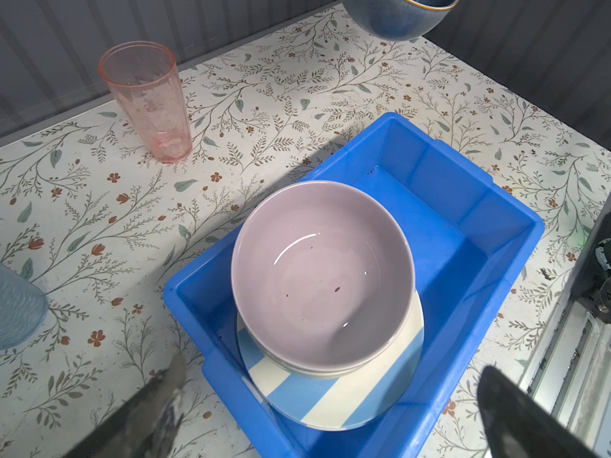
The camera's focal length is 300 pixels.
To retreat from the pink tumbler, should a gripper at the image's centre head left or right in the picture?

Right

To nudge the pink tumbler with the gripper, which way should the gripper head, left or right, from the camera's view?

Left

